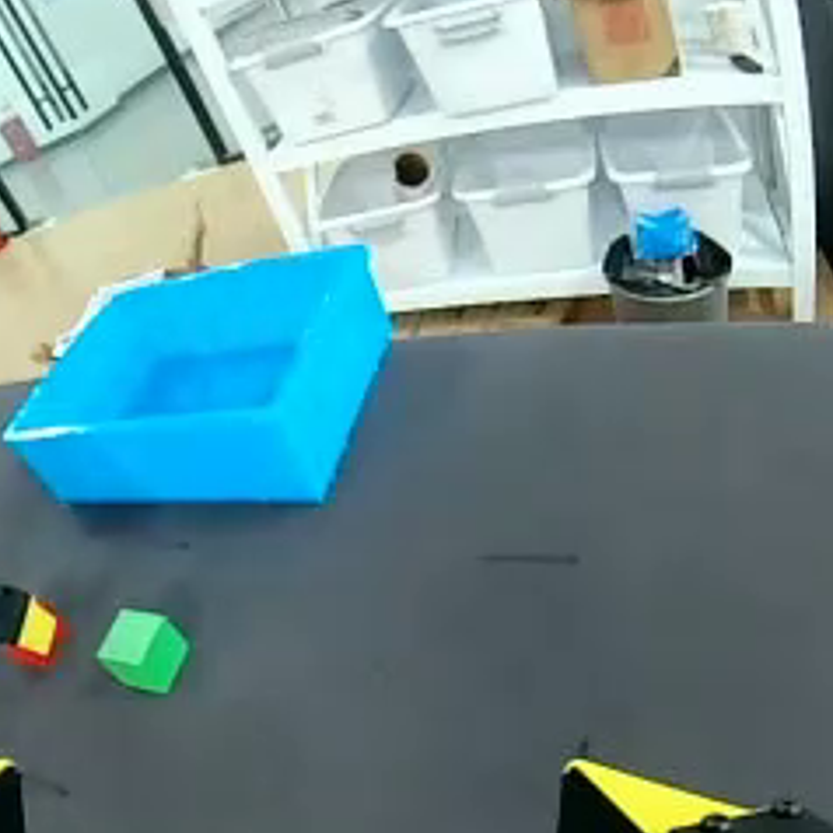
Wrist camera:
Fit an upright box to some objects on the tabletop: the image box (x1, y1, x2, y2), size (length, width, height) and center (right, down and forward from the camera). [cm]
green cube: [98, 609, 189, 693]; [3.5, 3.0, 2.7]; [-13.3, 11.9, 34.0] cm

